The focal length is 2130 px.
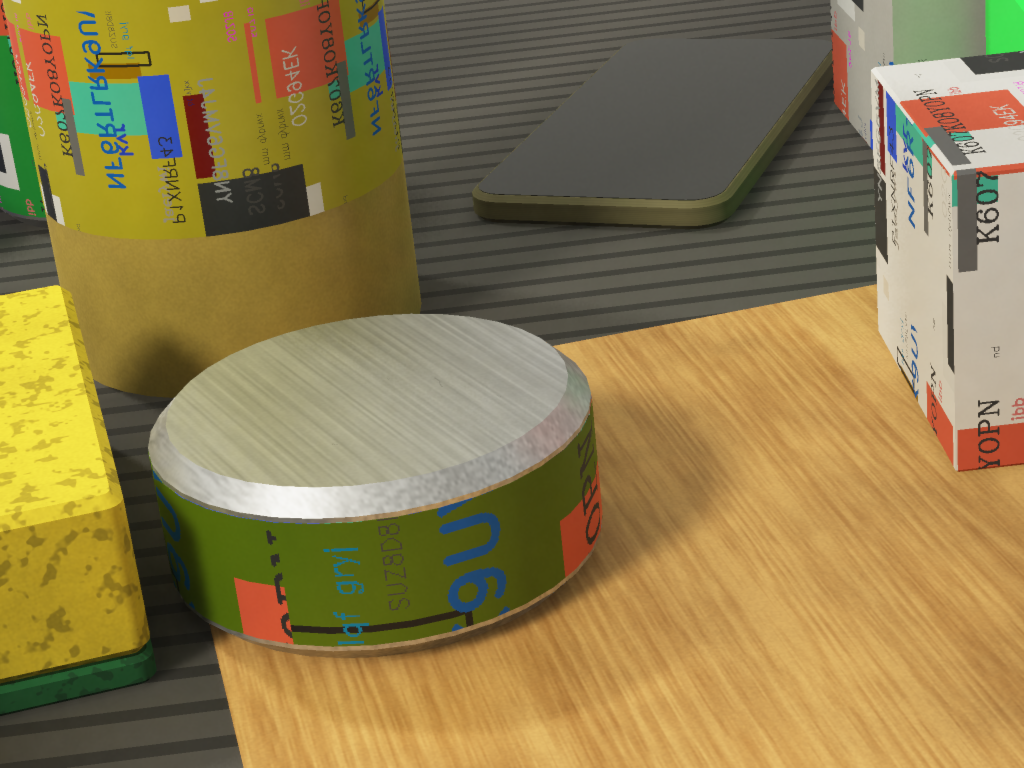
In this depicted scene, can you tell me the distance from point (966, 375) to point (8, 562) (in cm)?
18.6

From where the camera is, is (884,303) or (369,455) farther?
(884,303)

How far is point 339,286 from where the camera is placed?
49.9 centimetres

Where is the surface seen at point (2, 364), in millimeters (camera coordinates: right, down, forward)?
(-103, -4, 430)

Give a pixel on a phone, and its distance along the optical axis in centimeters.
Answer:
(661, 135), 61.8 centimeters

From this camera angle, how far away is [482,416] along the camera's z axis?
1.288ft

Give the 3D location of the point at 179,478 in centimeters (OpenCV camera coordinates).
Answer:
(-6.0, 1.7, 38.8)

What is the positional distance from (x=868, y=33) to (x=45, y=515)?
0.315m

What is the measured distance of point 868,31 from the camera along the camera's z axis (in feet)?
1.959

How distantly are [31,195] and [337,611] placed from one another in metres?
0.276

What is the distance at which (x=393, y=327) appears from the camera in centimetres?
43.5

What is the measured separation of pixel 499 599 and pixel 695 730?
1.88 inches

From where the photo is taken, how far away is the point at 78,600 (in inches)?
14.81

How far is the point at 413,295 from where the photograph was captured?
1.732ft

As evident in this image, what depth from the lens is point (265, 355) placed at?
16.88 inches

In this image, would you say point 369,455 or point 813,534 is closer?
point 369,455

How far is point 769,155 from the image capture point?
60.6 cm

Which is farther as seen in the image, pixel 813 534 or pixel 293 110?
pixel 293 110
